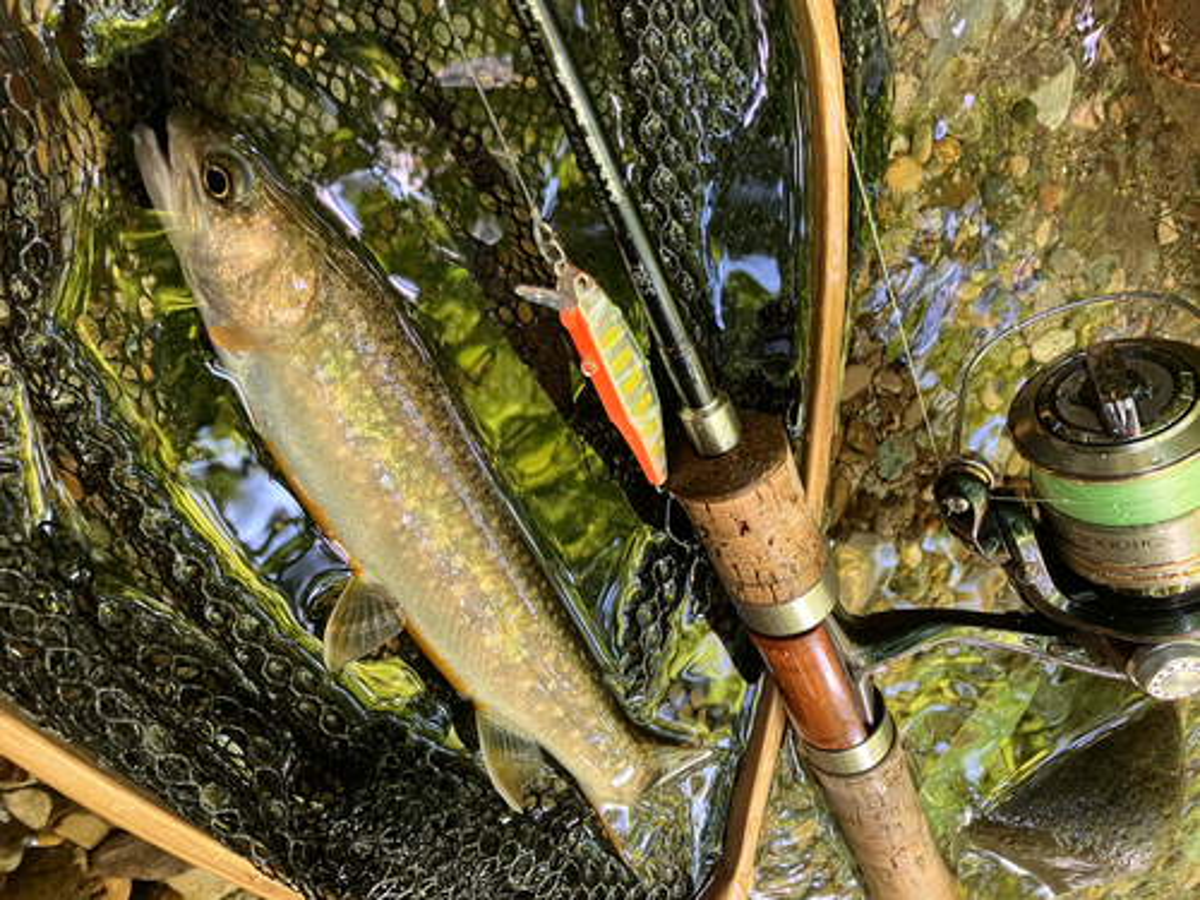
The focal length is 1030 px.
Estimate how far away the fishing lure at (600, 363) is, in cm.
21.4
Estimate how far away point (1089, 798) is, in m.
0.354
